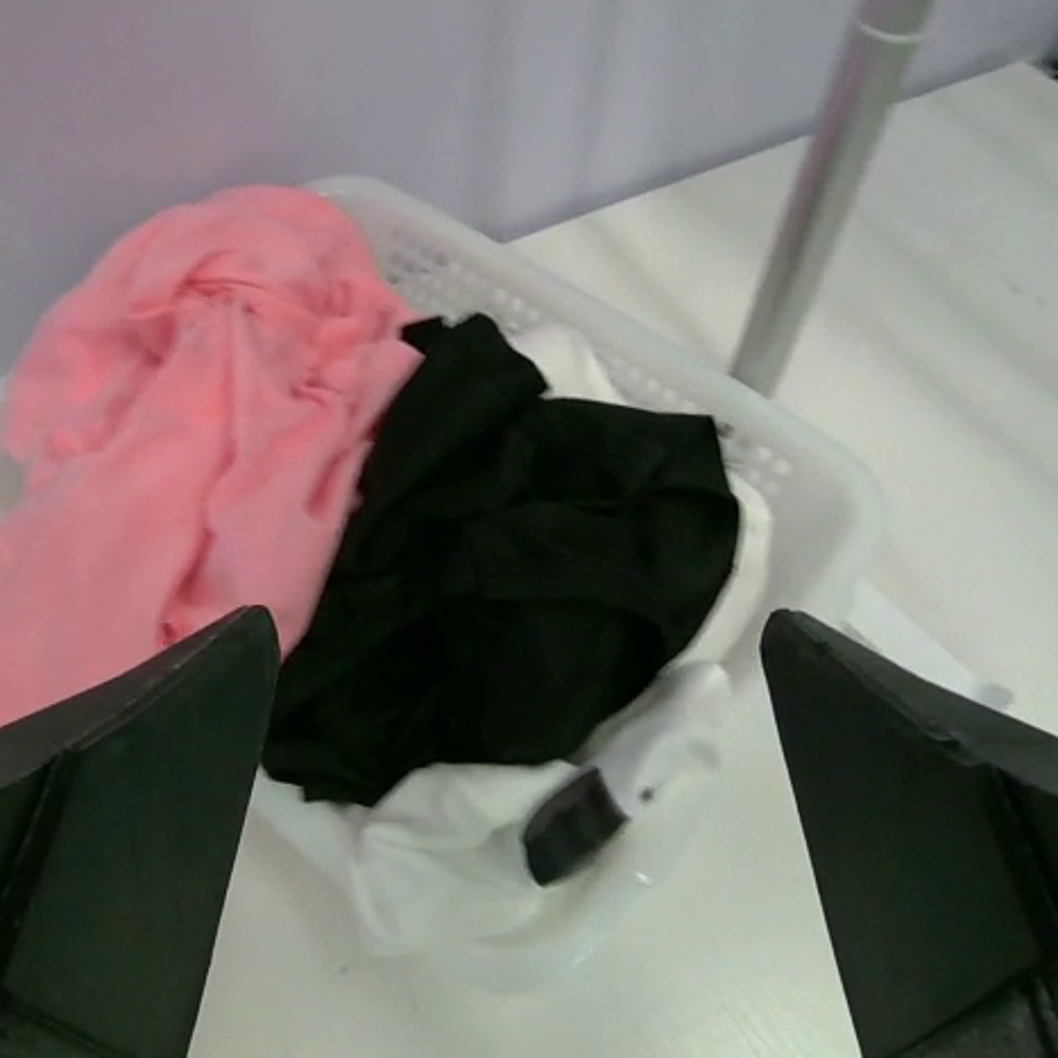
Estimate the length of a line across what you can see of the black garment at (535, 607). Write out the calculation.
Actual size ≈ 11.5 cm
Edge pixels: (344, 538), (672, 658)
Size in pixels = √((672 − 344)² + (658 − 538)²) = 349 px
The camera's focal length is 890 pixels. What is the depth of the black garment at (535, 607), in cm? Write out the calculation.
Distance from the camera = focal length × actual size / size in pixels = 890 × 11.5 / 349 = 29.3 cm
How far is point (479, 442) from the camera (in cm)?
30.1
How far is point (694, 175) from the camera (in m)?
0.654
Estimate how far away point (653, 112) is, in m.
0.593
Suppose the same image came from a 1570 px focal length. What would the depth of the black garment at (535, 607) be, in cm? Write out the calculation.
Distance from the camera = focal length × actual size / size in pixels = 1570 × 11.5 / 349 = 51.7 cm
